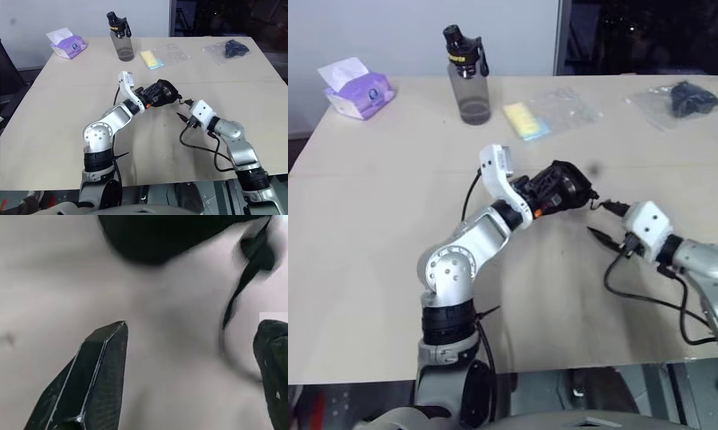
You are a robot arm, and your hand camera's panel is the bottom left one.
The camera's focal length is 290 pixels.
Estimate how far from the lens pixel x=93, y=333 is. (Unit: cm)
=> 8.9 cm
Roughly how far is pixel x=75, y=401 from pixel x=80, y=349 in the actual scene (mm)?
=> 17 mm
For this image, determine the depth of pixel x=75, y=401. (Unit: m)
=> 0.064 m
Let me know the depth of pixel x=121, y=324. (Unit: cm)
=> 11.0 cm
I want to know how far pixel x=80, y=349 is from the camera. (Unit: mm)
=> 78 mm
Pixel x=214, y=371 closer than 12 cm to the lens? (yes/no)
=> no
